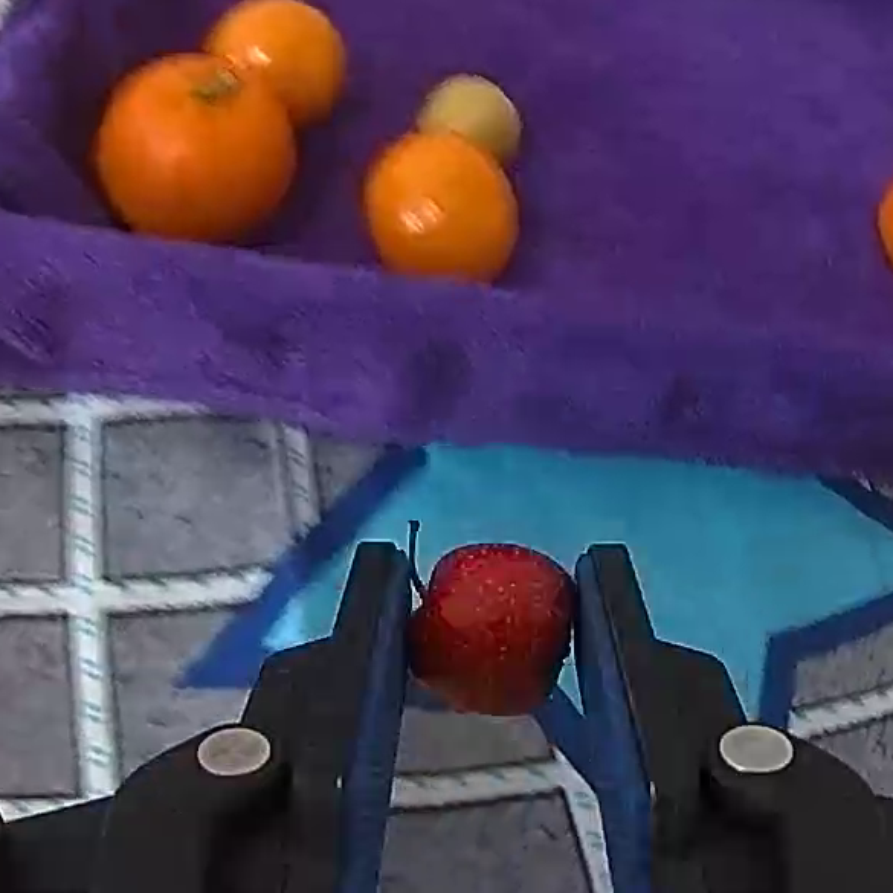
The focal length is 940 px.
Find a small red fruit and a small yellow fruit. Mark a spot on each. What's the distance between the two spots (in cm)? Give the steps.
Small red fruit: at (490, 626), depth ≈ 11.0 cm
Small yellow fruit: at (473, 110), depth ≈ 21.6 cm
Gap across the image ≈ 8.8 cm
Depth gap = 21.6 − 11.0 = 10.6 cm
Distance = √(gap across the image² + depth gap²) = √(8.8² + 10.6²) = 13.8 cm
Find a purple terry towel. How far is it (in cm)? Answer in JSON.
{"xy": [728, 75], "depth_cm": 28.8}
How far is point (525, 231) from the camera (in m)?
0.22
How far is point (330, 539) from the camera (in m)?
0.17
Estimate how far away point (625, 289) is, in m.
0.22
